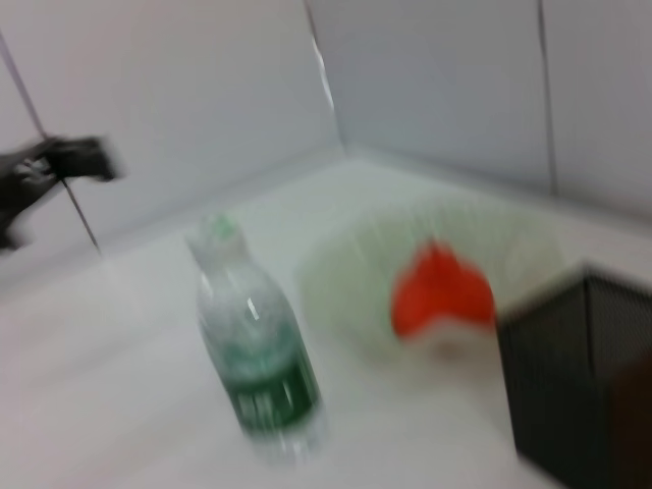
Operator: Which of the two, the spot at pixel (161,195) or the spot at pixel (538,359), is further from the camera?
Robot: spot at pixel (161,195)
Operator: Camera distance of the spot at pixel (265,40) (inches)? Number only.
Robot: 35.1
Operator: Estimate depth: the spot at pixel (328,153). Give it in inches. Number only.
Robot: 39.7
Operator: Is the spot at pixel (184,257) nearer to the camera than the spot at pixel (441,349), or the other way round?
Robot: spot at pixel (441,349)
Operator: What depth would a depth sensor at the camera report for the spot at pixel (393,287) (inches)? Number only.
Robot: 22.9
